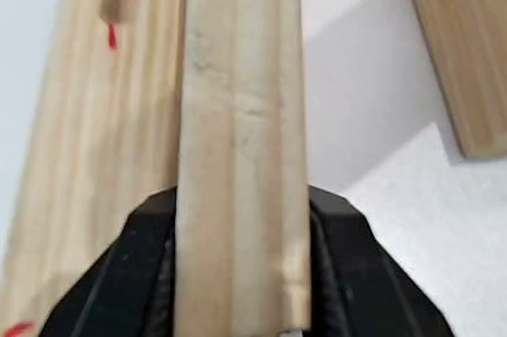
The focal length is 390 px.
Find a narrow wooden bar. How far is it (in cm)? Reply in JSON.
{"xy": [237, 97], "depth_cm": 7.8}
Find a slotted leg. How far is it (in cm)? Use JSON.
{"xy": [94, 121], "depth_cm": 10.7}
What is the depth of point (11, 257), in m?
0.100
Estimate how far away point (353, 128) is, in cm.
11.5
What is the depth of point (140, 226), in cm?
7.4
